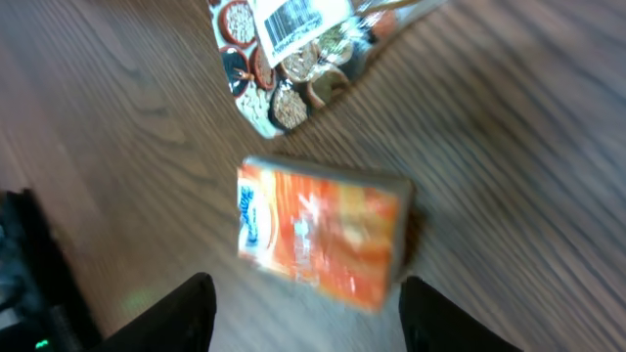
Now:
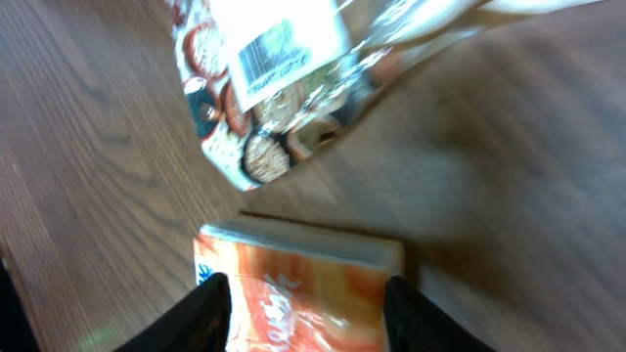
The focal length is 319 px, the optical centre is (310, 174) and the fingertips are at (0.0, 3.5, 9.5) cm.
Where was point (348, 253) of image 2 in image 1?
[366, 180]
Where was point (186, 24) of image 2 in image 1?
[220, 3]
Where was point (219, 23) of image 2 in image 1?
out of view
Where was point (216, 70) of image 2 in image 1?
[246, 39]
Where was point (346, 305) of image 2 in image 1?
[365, 218]
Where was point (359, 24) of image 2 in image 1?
out of view
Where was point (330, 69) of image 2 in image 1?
[339, 29]
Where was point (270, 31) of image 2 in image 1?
[292, 0]
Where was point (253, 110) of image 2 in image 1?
[278, 67]
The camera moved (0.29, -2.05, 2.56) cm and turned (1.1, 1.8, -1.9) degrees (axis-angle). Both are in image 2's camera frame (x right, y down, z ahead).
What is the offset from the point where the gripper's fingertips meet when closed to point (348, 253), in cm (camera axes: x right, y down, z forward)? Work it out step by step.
Match in image 1: (366, 180)
Lens distortion: small
Without the rotation = (366, 180) rotated by (-1.1, -1.8, 1.9) degrees = (355, 188)
Disparity in y = 188 - 253 = -65 px
Pixels from centre = 188 - 174 = 14 px
Depth = (focal length * move down - pixels from centre * move ahead) / disparity = (319 * (-2.05) - 14 * 2.56) / (-65) = (-653.95 - 35.84) / (-65) = -689.79 / (-65) = 10.6 cm
Right of the camera = (x - centre x) * depth / focal length = (348 - 310) * 10.6 / 319 = 1.3 cm
Down from the camera = (y - centre y) * depth / focal length = (253 - 174) * 10.6 / 319 = 2.6 cm
Offset = (right, down, depth) - fingertips = (1.3, 2.6, 10.6) - (0.0, 3.5, 9.5) = (1.3, -0.9, 1.1) cm
Between the fingers? maybe
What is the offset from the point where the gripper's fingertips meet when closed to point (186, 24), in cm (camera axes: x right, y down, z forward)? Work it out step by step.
Match in image 1: (220, 3)
Lens distortion: small
Without the rotation = (220, 3) rotated by (-1.1, -1.8, 1.9) degrees = (216, 6)
Disparity in x = 216 - 186 = 30 px
Pixels from centre = 216 - 310 = -94 px
Depth = (focal length * move right - pixels from centre * move ahead) / disparity = (319 * 0.29 - (-94) * 2.56) / 30 = (92.51 - (-240.64)) / 30 = 333.15 / 30 = 11.1 cm
Right of the camera = (x - centre x) * depth / focal length = (186 - 310) * 11.1 / 319 = -4.3 cm
Down from the camera = (y - centre y) * depth / focal length = (24 - 174) * 11.1 / 319 = -5.2 cm
Offset = (right, down, depth) - fingertips = (-4.3, -5.2, 11.1) - (0.0, 3.5, 9.5) = (-4.3, -8.7, 1.6) cm
Between the fingers? no
